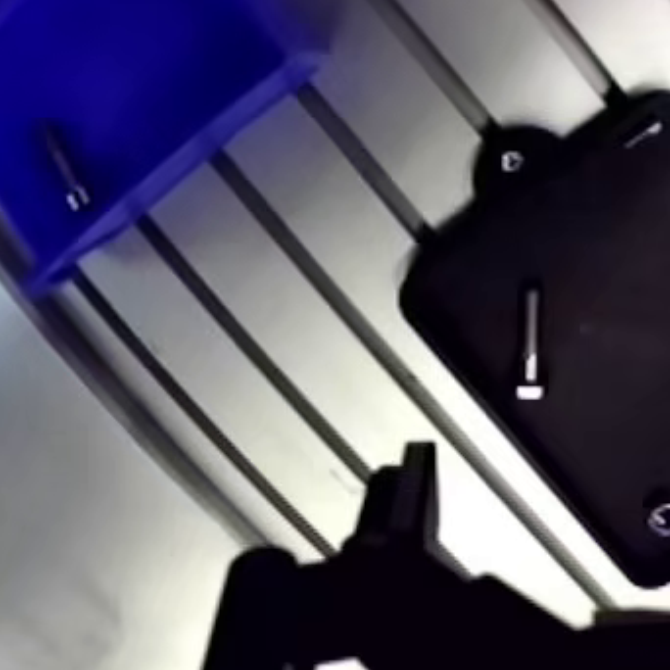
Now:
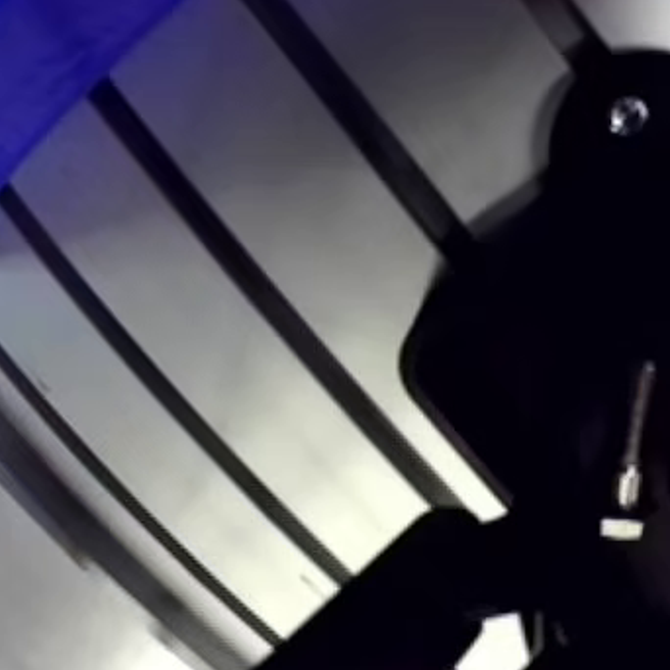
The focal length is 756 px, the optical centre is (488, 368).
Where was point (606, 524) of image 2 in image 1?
[520, 390]
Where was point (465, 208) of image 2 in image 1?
[429, 216]
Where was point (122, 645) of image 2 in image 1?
[192, 544]
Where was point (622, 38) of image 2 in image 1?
[506, 120]
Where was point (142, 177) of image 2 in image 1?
[241, 206]
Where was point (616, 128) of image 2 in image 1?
[505, 168]
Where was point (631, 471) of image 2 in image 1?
[533, 356]
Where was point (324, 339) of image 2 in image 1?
[352, 300]
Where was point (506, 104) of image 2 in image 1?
[449, 160]
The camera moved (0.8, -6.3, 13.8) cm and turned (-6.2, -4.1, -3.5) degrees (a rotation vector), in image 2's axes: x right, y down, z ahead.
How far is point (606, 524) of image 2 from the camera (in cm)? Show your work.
Same point in image 1: (520, 390)
Lens distortion: small
Corrected for the turn = (520, 390) rotated by (6.2, 4.1, 3.5) degrees = (576, 312)
Shift in y = 312 - 524 = -212 px
Pixels from centre = 312 - 368 = -56 px
Depth = (focal length * move down - pixels from centre * move ahead) / shift = (756 * (-6.3) - (-56) * 13.8) / (-212) = (-4762.8 - (-772.8)) / (-212) = -3990 / (-212) = 18.8 cm
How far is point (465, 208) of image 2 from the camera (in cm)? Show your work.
Same point in image 1: (429, 216)
Lens distortion: small
Corrected for the turn = (429, 216) rotated by (6.2, 4.1, 3.5) degrees = (494, 127)
Shift in y = 127 - 208 = -81 px
Pixels from centre = 127 - 368 = -241 px
Depth = (focal length * move down - pixels from centre * move ahead) / shift = (756 * (-6.3) - (-241) * 13.8) / (-81) = (-4762.8 - (-3325.8)) / (-81) = -1437 / (-81) = 17.7 cm
